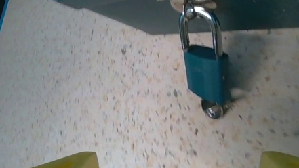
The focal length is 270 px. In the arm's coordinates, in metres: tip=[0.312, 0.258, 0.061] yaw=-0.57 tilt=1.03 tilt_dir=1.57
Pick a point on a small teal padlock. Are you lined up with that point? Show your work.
Small teal padlock: pixel (205, 72)
Going straight down, the gripper lands at: (247, 164)
Gap right in the picture ≈ -0.004 m
Gap up in the picture ≈ 0.041 m
Picture right, in the arm's axes = (cos(yaw), sin(yaw)) = (cos(-0.57), sin(-0.57)) = (0.842, -0.540)
Picture up, in the arm's axes = (-sin(yaw), cos(yaw)) = (0.540, 0.842)
Move = gap right × picture right + gap up × picture up = -0.004 × (0.842, -0.540) + 0.041 × (0.540, 0.842) = (0.019, 0.037) m
New position = tip + move = (0.312, 0.258) + (0.019, 0.037) = (0.331, 0.295) m
Length of the move = √(0.019² + 0.037²) = 0.042 m
Lined up (within 0.02 m)? 0.042 ≥ 0.02, so no
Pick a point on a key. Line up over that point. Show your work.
Key: pixel (214, 108)
Going straight down, the gripper lands at: (247, 164)
Gap right in the picture ≈ -0.013 m
Gap up in the picture ≈ 0.029 m
Picture right, in the arm's axes = (cos(yaw), sin(yaw)) = (cos(-0.57), sin(-0.57)) = (0.842, -0.540)
Picture up, in the arm's axes = (-sin(yaw), cos(yaw)) = (0.540, 0.842)
Move = gap right × picture right + gap up × picture up = -0.013 × (0.842, -0.540) + 0.029 × (0.540, 0.842) = (0.005, 0.031) m
New position = tip + move = (0.312, 0.258) + (0.005, 0.031) = (0.317, 0.289) m
Length of the move = √(0.005² + 0.031²) = 0.031 m
Already lined up (within 0.02 m)? 0.031 ≥ 0.02, so no
